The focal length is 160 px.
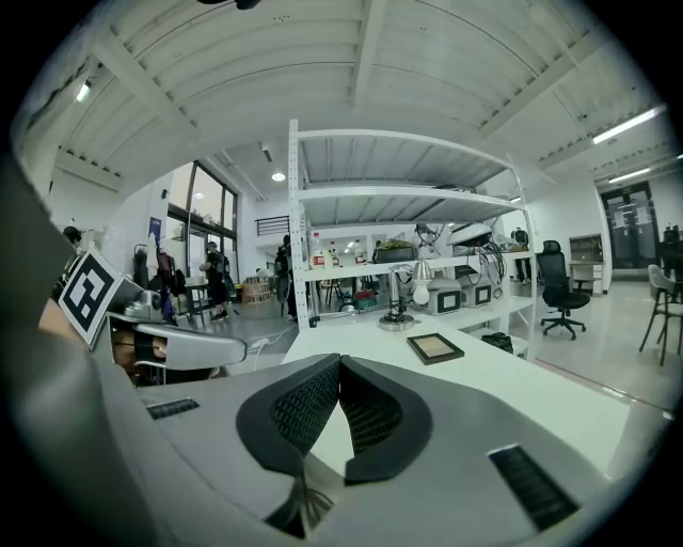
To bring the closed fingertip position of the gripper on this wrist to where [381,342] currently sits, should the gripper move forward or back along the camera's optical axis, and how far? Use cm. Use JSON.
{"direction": "forward", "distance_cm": 39.5}

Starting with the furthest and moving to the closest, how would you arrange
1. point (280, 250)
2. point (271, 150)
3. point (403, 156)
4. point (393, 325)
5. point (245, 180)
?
point (245, 180), point (271, 150), point (280, 250), point (403, 156), point (393, 325)

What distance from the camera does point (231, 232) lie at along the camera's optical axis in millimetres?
4988

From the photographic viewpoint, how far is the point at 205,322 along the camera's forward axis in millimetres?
2515

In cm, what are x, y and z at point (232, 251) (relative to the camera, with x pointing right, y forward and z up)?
(-397.8, 514.4, 79.2)

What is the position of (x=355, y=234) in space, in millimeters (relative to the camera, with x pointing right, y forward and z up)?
(482, 5487, 1355)

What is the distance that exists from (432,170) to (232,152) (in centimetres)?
539.6

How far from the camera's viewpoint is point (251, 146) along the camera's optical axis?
3.568 metres

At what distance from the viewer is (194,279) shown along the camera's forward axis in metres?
2.452

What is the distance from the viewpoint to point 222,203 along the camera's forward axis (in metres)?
4.582

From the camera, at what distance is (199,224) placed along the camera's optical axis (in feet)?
11.463

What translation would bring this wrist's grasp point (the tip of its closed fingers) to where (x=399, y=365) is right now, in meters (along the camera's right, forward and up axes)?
(0.149, 0.248, -0.176)

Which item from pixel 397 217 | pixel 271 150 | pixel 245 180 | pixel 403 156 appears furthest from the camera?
pixel 245 180

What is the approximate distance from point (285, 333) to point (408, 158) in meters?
2.230

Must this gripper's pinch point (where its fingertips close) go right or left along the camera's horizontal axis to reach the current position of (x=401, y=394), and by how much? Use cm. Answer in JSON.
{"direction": "right", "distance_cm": 3.1}

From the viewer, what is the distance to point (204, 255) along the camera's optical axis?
12.366 ft

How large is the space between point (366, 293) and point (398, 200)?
1.418 m

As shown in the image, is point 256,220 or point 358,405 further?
point 256,220

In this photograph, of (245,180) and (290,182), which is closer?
(290,182)

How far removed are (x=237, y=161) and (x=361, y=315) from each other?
5941 mm

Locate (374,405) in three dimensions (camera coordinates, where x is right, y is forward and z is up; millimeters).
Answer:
(15, 62, -62)

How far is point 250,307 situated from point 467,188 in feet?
16.258

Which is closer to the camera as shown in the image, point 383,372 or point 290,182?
point 383,372

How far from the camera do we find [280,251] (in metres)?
2.197

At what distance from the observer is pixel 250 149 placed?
143.14 inches

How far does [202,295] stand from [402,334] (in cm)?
406.7

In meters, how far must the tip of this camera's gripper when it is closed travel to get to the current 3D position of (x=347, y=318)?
1.037
